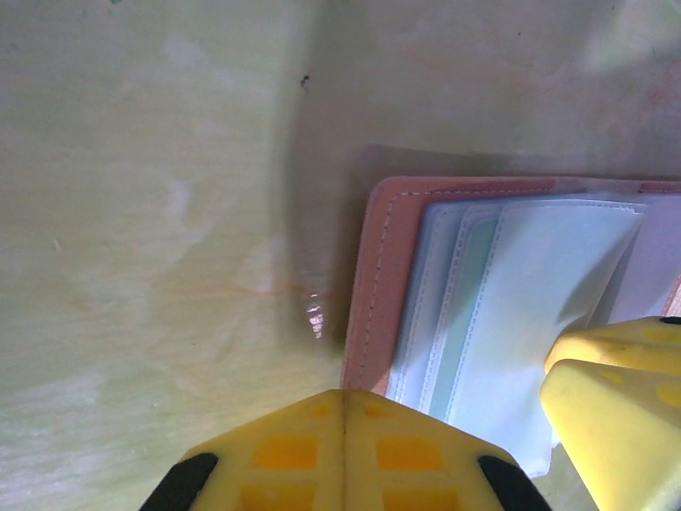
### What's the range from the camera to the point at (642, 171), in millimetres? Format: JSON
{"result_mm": 137}

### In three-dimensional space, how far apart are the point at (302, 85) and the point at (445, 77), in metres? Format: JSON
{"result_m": 0.032}

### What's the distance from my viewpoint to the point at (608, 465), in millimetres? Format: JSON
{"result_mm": 98}

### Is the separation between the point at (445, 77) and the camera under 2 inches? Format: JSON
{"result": false}

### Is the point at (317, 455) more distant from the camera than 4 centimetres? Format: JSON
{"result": true}

